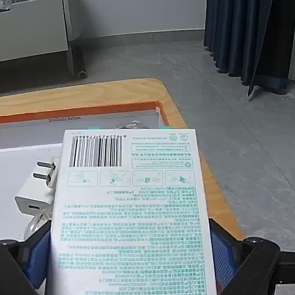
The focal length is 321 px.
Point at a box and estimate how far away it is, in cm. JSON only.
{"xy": [131, 218], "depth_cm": 11.9}
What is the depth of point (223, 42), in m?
1.334
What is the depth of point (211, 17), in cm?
147.6
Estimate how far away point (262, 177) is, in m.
0.865
